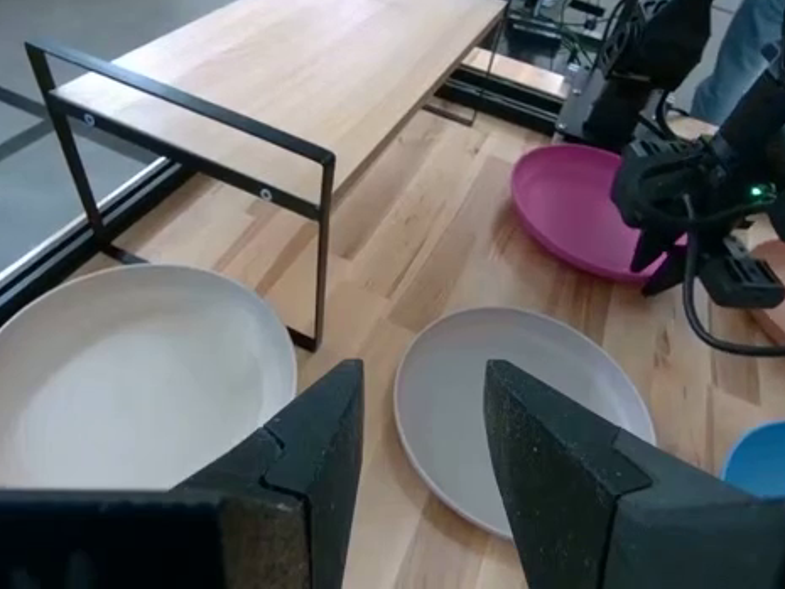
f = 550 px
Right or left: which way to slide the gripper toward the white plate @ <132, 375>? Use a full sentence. To grasp the white plate @ <132, 375>, the jaws have to slide left.
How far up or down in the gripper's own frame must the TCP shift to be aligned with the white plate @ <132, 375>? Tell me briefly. Go 0.131 m down.
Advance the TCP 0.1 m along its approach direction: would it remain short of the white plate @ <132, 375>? Yes
